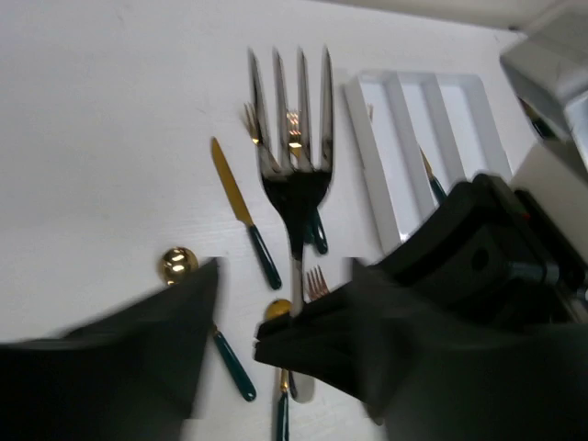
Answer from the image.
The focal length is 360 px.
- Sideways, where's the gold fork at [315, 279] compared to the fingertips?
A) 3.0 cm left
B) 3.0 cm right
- B
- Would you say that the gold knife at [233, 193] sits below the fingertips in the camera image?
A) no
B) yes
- A
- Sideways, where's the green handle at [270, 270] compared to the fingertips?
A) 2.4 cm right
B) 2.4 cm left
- B
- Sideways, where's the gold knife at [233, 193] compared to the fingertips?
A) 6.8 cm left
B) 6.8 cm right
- A
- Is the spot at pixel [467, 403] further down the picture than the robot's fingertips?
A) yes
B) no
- A
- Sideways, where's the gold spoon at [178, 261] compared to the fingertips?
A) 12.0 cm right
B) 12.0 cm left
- B
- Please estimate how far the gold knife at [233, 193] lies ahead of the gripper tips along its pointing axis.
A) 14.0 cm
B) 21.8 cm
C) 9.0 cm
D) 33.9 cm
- B
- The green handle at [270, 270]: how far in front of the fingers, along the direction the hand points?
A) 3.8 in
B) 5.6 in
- B
